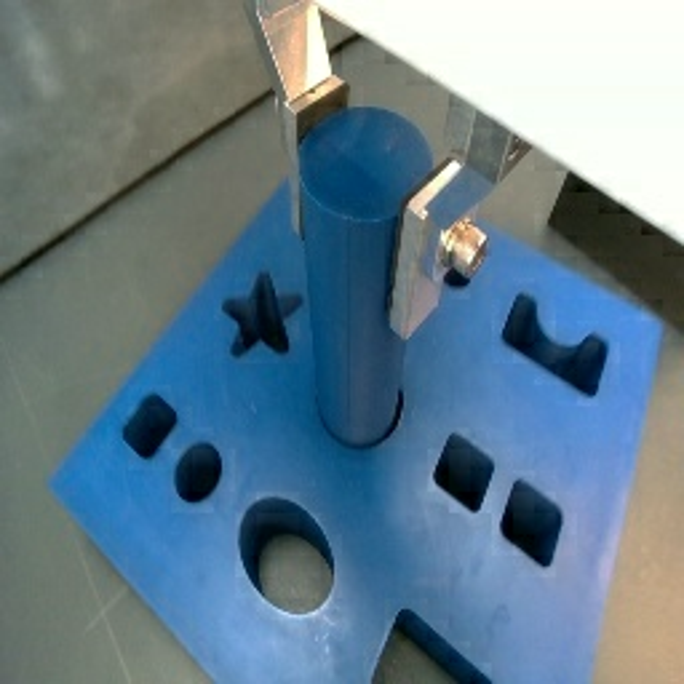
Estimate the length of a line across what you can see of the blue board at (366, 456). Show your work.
Actual span ≈ 24.7 cm
Endpoints: (109, 406), (623, 506)
Apparent span = √((623 - 109)² + (506 - 406)²) = 524 px
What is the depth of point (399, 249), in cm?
12.4
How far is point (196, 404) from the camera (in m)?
0.212
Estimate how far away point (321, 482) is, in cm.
19.3
